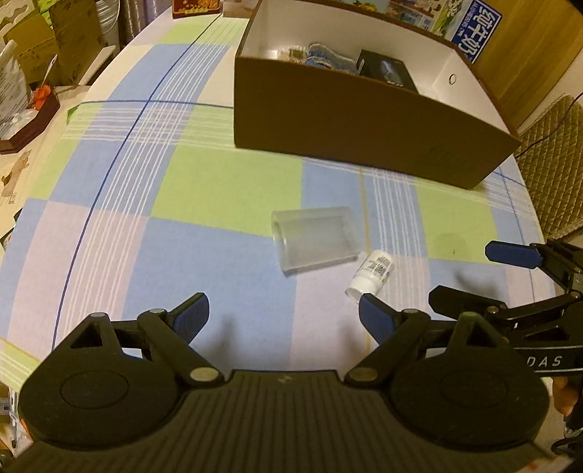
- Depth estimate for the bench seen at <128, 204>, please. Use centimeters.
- Maybe 24.4 centimeters.
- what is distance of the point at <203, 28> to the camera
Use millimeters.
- Close to 411 millimeters.
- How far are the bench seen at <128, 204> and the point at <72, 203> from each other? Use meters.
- The distance is about 0.075 meters.
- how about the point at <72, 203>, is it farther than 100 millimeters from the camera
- Yes
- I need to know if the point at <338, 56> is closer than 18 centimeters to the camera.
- No
